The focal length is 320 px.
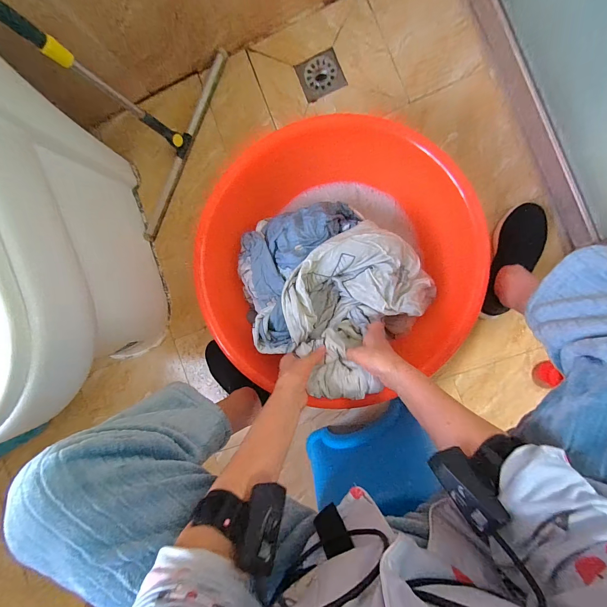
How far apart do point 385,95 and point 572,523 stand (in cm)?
80.5

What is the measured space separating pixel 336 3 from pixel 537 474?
0.981 meters

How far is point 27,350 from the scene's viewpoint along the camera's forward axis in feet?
1.358

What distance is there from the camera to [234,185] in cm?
63.5

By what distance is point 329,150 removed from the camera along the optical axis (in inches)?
25.18

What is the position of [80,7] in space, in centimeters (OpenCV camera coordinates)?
(-42.7, -56.7, 60.7)

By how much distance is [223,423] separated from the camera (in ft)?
1.801

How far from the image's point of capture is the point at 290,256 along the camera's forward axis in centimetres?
58.4

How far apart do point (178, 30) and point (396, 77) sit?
0.508m

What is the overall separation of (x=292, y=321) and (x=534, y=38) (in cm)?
67.6

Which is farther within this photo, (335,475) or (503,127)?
(503,127)

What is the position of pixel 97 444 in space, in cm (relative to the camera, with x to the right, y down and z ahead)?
(-22.3, 15.3, 34.4)

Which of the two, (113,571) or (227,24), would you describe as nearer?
(113,571)

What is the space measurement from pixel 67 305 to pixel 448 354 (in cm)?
61.8

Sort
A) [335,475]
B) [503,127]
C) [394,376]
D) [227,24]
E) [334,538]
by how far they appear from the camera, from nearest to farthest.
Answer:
[334,538]
[394,376]
[335,475]
[503,127]
[227,24]

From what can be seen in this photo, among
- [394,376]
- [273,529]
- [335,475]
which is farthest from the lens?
[335,475]

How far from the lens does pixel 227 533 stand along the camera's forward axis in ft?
1.002

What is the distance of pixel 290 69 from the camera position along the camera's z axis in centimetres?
76.7

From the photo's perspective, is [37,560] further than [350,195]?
No

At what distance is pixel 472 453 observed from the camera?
0.324 metres

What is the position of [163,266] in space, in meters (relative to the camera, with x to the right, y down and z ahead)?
(-0.358, -0.095, 0.812)

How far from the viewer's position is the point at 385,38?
72.8cm

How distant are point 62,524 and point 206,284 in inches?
16.31
